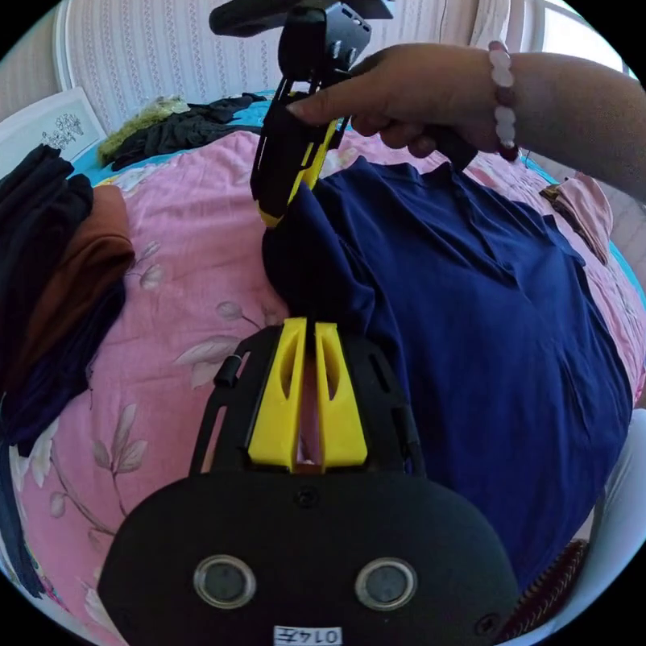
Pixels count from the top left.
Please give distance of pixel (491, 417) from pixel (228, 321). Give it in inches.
About 8.7 inches, straight-line.
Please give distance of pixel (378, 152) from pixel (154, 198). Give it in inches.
About 15.8 inches, straight-line.
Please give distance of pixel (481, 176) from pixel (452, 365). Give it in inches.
About 19.7 inches, straight-line.
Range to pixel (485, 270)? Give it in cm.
Looks like 21.8 centimetres.
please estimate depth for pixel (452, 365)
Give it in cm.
16.0 centimetres.
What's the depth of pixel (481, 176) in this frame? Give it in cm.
Pixel (481, 176) sits about 38.0 centimetres away.
